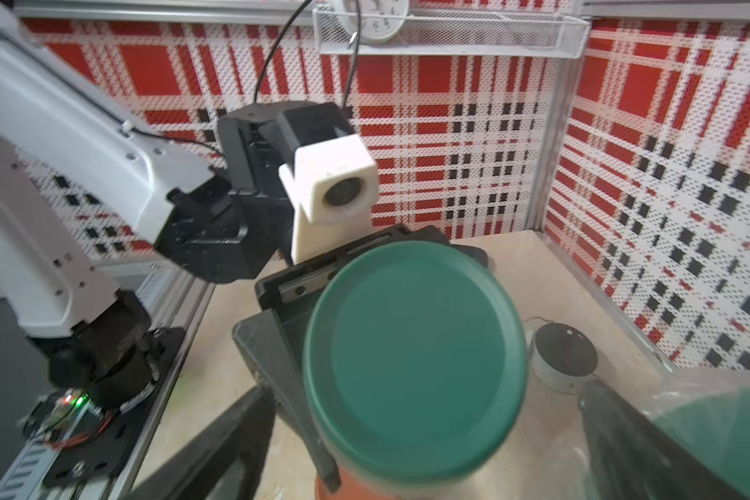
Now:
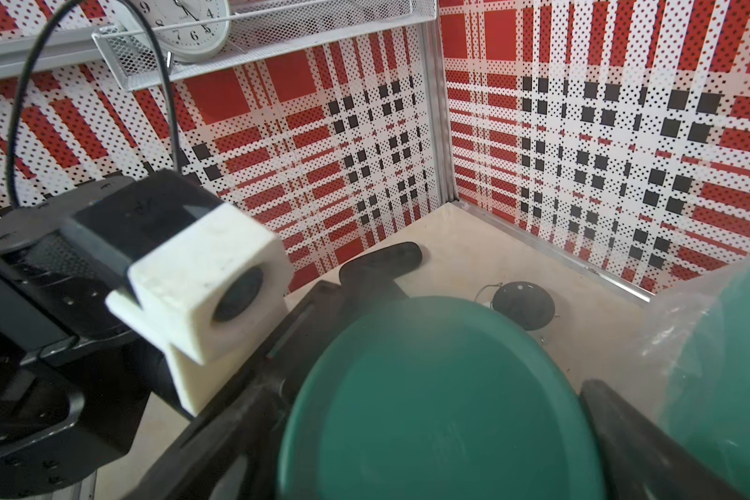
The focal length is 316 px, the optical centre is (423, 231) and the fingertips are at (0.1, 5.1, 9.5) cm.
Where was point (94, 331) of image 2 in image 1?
[267, 190]
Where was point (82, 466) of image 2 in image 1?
[230, 272]
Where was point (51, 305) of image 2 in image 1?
[256, 164]
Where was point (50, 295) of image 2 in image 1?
[258, 157]
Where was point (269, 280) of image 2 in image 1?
[363, 192]
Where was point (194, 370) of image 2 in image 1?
[305, 226]
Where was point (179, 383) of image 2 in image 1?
[295, 234]
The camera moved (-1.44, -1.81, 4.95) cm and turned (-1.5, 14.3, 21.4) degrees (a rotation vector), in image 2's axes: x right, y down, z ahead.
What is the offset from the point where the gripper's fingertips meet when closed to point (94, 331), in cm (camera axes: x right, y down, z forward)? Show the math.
Match in image 1: (267, 190)
Lens distortion: small, but non-square pixels can throw off triangulation
Depth by eye ≈ 14.5 cm
Right of the camera ≈ -15.2 cm
Down from the camera ≈ 4.3 cm
From the fingertips = (right, down, depth) - fingertips = (-15.2, 4.3, 14.5) - (0.1, 5.1, 9.5) = (-15.3, -0.8, 5.0) cm
Between the fingers? no
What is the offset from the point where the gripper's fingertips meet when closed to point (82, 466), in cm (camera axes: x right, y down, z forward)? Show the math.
Match in image 1: (230, 272)
Lens distortion: small, but non-square pixels can throw off triangulation
Depth by eye ≈ 16.3 cm
Right of the camera ≈ -17.6 cm
Down from the camera ≈ 11.3 cm
From the fingertips = (right, down, depth) - fingertips = (-17.6, 11.3, 16.3) - (0.1, 5.1, 9.5) = (-17.7, 6.2, 6.8) cm
Between the fingers? no
